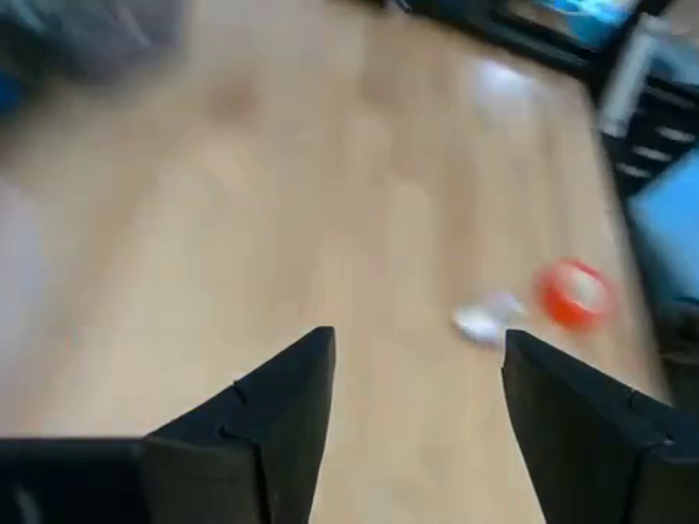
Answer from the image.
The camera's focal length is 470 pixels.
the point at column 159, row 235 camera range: 14 inches
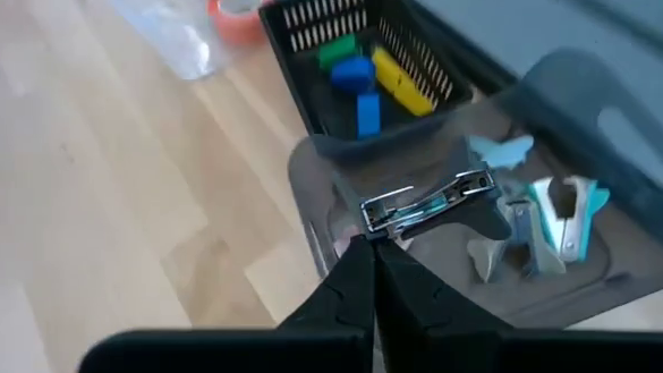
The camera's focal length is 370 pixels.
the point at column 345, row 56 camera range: 12 inches
